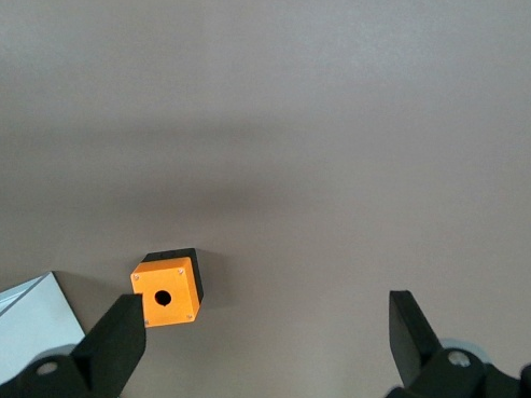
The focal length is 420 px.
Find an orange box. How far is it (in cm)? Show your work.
Location: (167, 290)
Edge pixels: (161, 258), (172, 325)
Span in pixels = √((172 − 161)² + (325 − 258)²) = 68 px
Physical span ≈ 8.9 cm
Depth = focal length × physical span ÷ span in pixels = 420 × 8.9 ÷ 68 = 55.0 cm
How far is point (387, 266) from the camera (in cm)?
60.8
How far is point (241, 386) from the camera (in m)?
0.64
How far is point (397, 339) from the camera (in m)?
0.14
